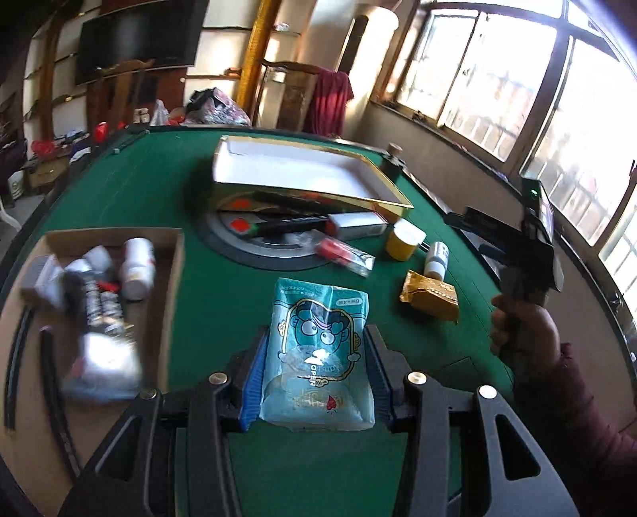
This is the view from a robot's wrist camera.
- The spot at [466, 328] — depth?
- 27.5 cm
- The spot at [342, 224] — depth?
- 30.9 cm
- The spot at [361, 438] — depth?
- 15.9 cm
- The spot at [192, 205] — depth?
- 30.1 cm
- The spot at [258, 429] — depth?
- 14.7 cm
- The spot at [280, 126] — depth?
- 115.7 cm
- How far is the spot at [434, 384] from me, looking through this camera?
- 7.0 cm
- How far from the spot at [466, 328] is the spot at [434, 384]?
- 26.2 cm
